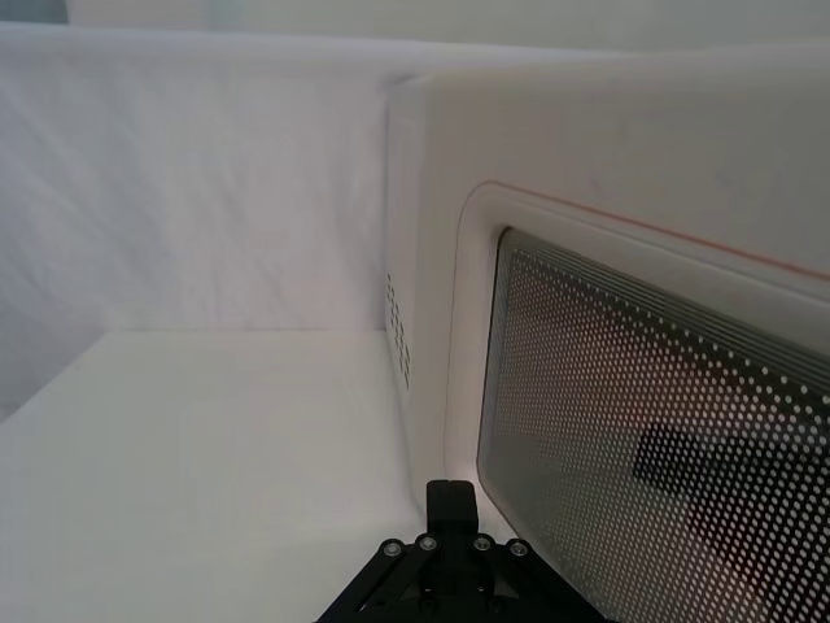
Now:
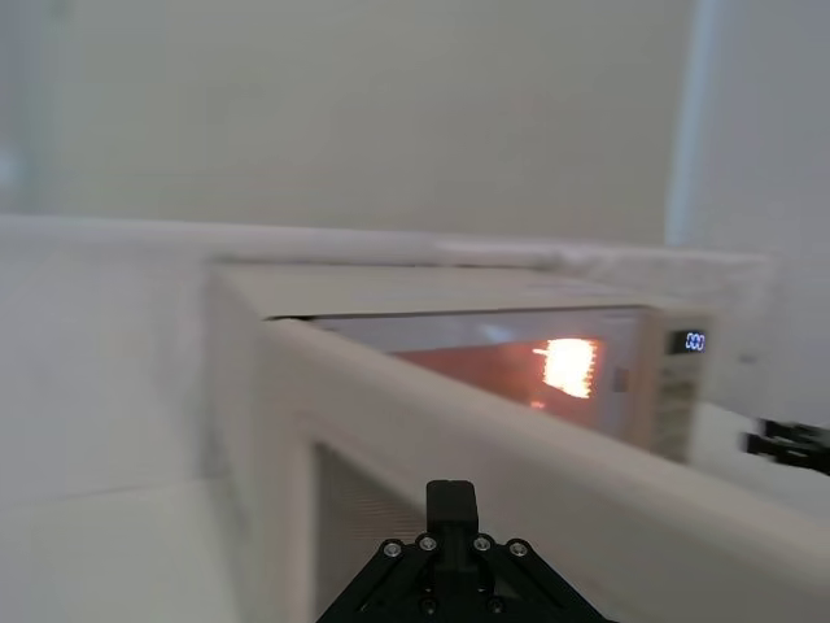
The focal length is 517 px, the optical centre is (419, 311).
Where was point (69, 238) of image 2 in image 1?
[250, 55]
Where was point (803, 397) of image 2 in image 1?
out of view
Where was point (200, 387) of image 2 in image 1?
[377, 232]
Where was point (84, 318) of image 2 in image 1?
[267, 147]
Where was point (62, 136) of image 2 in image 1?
out of view
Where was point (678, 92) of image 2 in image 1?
out of view
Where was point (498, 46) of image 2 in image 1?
out of view
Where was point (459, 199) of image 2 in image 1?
[703, 20]
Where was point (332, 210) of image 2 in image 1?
[533, 39]
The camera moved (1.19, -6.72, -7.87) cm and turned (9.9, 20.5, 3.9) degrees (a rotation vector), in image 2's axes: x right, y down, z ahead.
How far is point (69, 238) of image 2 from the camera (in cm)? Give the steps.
In image 1: (250, 55)
Lens distortion: small
Without the rotation = (250, 55) rotated by (-9.9, -20.5, -3.9) degrees = (12, 138)
Shift in y = 138 − 238 = -100 px
Pixels from centre = 138 − 311 = -173 px
Depth = (focal length × move down − pixels from centre × move ahead) / shift = (517 × (-6.72) − (-173) × (-7.87)) / (-100) = (-3474.24 − 1361.51) / (-100) = -4835.75 / (-100) = 48.4 cm
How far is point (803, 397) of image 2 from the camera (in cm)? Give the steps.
In image 1: out of view, so can't triangulate
Depth ≈ 97.8 cm
